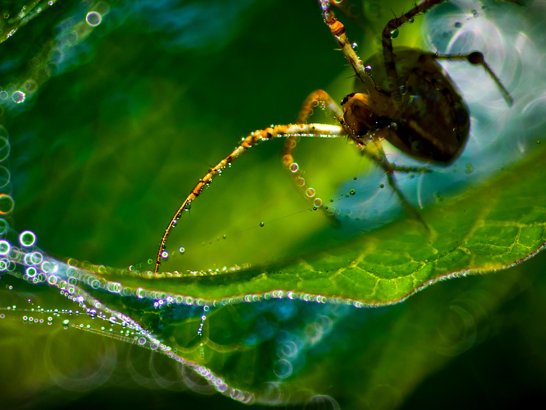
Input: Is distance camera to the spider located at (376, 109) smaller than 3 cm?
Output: Yes
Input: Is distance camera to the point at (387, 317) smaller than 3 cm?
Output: Yes
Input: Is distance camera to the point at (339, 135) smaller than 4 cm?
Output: Yes
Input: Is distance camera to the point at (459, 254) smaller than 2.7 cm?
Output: Yes
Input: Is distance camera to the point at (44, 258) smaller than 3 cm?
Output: Yes
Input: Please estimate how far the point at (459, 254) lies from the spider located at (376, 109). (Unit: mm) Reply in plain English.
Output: The straight-line distance between the point at (459, 254) and the spider located at (376, 109) is 6 mm.
